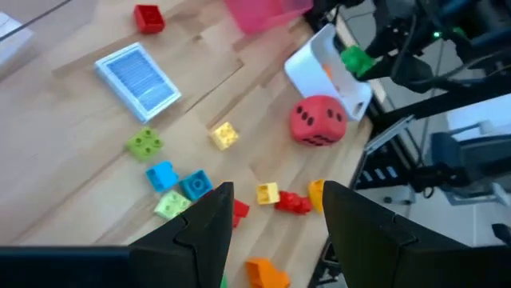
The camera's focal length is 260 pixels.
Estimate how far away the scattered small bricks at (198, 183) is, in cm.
34.7
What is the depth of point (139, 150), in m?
0.318
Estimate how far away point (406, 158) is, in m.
0.787
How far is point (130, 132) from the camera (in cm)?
33.4
